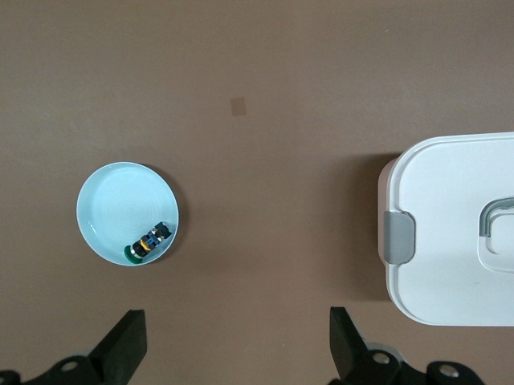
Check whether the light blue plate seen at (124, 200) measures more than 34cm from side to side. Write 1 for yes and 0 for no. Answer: 0
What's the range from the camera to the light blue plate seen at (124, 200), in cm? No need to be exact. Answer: 56cm.
